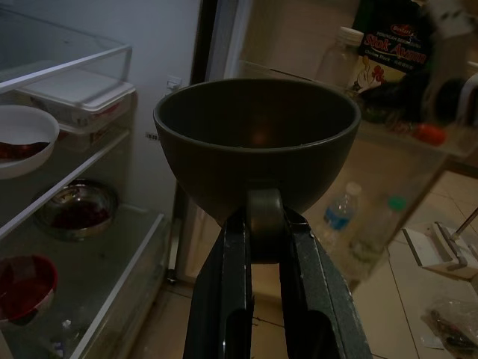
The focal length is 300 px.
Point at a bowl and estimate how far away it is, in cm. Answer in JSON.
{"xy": [258, 141], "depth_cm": 18.8}
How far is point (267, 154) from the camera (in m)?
0.10
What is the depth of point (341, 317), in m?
0.06
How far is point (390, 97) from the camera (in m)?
0.35
